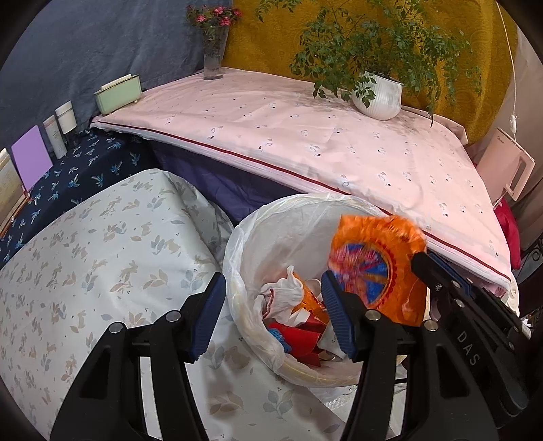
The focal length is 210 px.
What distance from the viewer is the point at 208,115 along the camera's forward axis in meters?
0.442

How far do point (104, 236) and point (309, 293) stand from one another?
359 millimetres

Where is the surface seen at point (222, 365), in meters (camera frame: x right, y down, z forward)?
(-0.046, 0.133, 0.153)

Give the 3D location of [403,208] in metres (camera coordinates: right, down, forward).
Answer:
(0.189, -0.017, 0.259)

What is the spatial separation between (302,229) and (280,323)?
0.529 feet

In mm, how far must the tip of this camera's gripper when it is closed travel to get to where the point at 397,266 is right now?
100

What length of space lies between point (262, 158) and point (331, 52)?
365 mm

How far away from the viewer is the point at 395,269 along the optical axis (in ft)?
0.465

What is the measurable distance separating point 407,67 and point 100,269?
2.336ft

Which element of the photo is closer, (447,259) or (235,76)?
(447,259)

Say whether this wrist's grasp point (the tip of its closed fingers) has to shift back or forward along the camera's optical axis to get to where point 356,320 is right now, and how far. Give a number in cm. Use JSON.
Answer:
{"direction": "back", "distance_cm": 5.6}

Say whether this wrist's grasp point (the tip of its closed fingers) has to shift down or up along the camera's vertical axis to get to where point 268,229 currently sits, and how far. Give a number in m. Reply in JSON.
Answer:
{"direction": "up", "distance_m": 0.022}

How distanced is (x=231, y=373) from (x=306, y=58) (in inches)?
27.33

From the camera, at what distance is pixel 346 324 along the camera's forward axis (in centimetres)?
7.5

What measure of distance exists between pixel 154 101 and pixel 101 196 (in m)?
0.491

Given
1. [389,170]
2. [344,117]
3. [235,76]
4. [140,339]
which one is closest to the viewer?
[140,339]

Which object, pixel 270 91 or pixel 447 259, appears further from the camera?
pixel 270 91

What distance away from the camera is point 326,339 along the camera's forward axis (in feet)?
0.876

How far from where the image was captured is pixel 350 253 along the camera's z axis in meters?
0.169

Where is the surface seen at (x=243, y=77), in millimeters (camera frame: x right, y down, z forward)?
(-135, -661, 797)

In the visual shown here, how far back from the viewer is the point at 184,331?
6.9 centimetres

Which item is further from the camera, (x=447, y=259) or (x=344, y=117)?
(x=344, y=117)

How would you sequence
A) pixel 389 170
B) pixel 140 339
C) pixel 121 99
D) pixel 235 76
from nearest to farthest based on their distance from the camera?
pixel 140 339
pixel 389 170
pixel 121 99
pixel 235 76

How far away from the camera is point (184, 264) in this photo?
8.87 inches

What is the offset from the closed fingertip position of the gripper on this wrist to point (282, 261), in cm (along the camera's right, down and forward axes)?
(1.9, 4.0, 24.2)

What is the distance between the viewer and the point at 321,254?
0.377m

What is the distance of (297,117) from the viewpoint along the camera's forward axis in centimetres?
45.0
